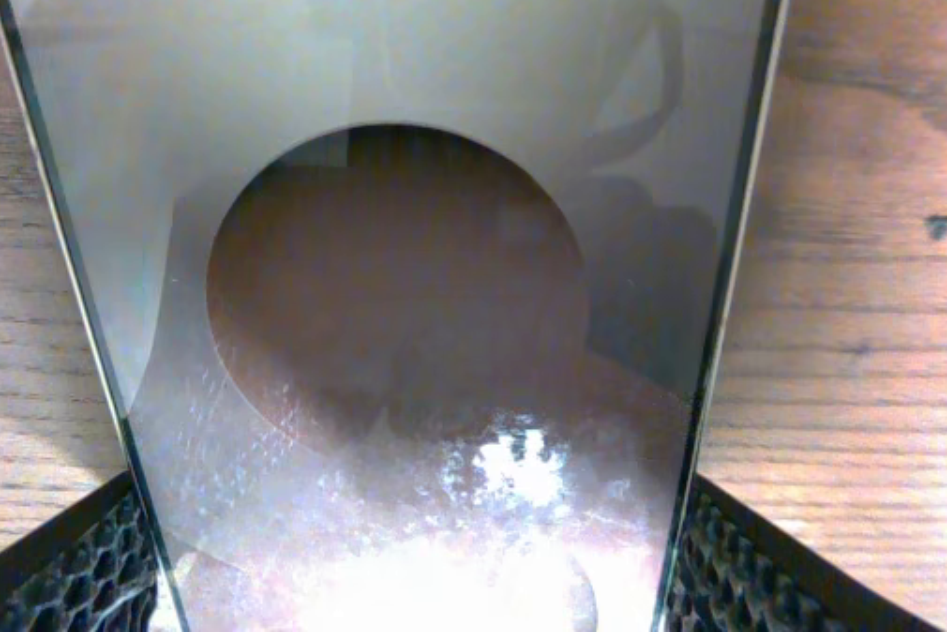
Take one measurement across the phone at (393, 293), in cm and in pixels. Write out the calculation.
Real size ≈ 8.6 cm
Endpoints: (77, 293), (728, 293)
Size in the image = 728 − 77 = 651 px
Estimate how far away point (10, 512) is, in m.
0.094
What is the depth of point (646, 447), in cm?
8.9
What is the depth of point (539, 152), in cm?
7.2
